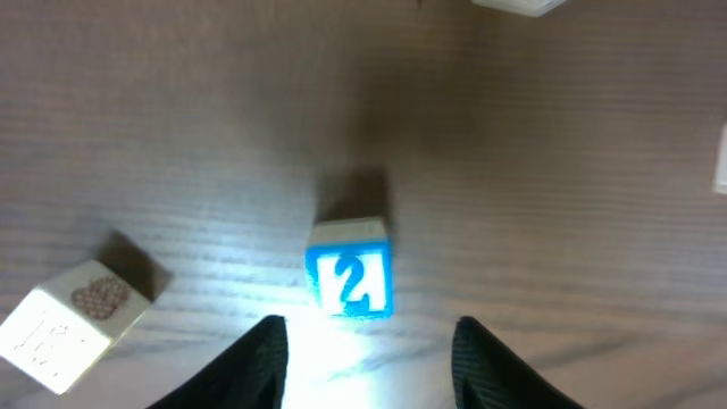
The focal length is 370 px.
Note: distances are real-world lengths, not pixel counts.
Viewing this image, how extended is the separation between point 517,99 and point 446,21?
0.041 meters

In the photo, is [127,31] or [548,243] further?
[548,243]

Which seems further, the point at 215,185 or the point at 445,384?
the point at 445,384

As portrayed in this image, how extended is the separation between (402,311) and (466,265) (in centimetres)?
3.4

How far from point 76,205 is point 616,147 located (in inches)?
8.73

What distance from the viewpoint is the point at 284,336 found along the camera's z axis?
98 millimetres

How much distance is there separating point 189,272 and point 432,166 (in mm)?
110

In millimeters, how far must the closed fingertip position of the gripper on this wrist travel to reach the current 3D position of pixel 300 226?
68

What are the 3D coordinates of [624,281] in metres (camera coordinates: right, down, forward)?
(0.116, 0.034, 0.164)

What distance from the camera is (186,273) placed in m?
0.154

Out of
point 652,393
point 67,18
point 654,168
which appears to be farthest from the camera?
point 652,393

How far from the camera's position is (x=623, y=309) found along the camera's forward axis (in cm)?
16.7

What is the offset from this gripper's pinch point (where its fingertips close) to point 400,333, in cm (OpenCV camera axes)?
(1.6, 2.3, 6.9)

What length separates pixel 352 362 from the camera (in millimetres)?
166

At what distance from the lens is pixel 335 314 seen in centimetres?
12.8

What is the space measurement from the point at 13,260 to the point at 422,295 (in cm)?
17.0

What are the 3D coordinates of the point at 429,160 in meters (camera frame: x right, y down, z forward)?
(0.026, -0.018, 0.150)

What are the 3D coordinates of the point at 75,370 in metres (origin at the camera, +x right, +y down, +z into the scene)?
(-0.102, 0.058, 0.128)

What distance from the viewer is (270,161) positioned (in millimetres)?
147

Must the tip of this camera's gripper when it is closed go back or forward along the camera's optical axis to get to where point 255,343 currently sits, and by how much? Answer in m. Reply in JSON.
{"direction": "back", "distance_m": 0.019}

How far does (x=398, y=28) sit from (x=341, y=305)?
10.4 cm

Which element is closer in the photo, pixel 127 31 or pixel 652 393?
pixel 127 31

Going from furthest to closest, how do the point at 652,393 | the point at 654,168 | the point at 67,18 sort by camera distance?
the point at 652,393
the point at 654,168
the point at 67,18

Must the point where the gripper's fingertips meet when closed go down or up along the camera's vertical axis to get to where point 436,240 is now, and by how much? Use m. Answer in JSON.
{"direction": "up", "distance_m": 0.019}

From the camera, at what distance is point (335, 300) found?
0.127m

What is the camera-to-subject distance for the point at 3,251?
5.87 inches

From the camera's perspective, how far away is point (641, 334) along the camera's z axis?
16.9cm
